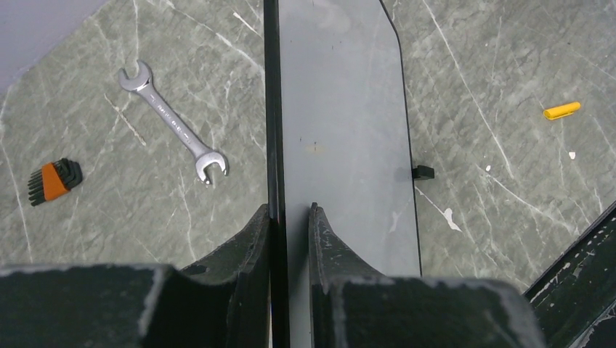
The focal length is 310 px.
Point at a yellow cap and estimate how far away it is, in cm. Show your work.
Location: (555, 112)
Endpoints: (544, 115), (580, 106)
Apparent span = sqrt((580 - 544)^2 + (115 - 106)^2) = 37 px
Actual span: about 4.4 cm
Depth = focal length * actual span / apparent span = 310 * 4.4 / 37 = 36.9 cm
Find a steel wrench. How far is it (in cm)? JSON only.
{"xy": [139, 85], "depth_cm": 44.8}
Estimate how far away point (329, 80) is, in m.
0.197
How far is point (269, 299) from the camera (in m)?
0.113
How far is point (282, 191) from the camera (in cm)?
13.1
